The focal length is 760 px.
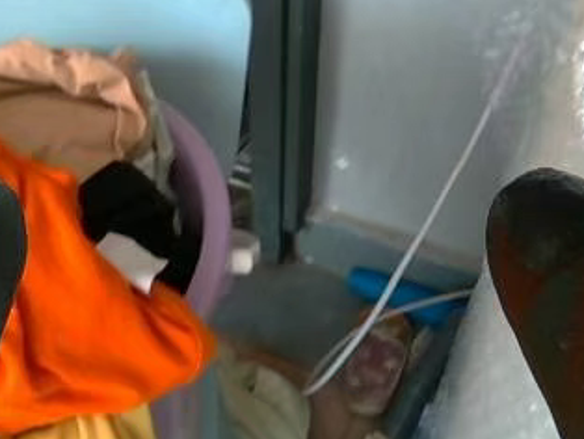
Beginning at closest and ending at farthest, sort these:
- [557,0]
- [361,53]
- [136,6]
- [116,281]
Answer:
1. [557,0]
2. [116,281]
3. [136,6]
4. [361,53]

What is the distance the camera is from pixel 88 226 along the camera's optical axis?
13.78 inches

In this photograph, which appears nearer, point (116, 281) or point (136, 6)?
point (116, 281)

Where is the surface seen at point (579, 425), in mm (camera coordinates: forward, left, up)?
(88, -31, -23)

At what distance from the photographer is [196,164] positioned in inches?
17.30

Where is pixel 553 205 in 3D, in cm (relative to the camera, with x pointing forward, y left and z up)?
(9.4, -3.1, 0.2)

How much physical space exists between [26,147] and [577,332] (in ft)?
1.073

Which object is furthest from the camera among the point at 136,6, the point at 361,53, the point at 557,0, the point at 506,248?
the point at 361,53

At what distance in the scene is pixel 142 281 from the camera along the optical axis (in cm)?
32.5

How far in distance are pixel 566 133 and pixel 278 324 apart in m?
0.837

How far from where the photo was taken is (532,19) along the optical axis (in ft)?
0.854

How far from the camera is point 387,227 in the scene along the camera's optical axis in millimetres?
1055

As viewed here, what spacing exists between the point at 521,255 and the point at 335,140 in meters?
0.918

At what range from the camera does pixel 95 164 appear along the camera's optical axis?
377mm

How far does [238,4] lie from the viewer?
50.5 centimetres

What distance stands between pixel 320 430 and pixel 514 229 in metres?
0.899

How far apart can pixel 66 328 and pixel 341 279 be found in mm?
831

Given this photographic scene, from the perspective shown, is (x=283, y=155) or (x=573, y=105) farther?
(x=283, y=155)

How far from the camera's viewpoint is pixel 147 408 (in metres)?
0.337

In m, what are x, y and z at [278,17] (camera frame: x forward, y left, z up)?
(0.892, 0.017, 0.241)

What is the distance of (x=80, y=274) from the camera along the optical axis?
31.1cm

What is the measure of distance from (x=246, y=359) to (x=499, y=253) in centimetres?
93.6

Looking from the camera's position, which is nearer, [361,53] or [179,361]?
[179,361]
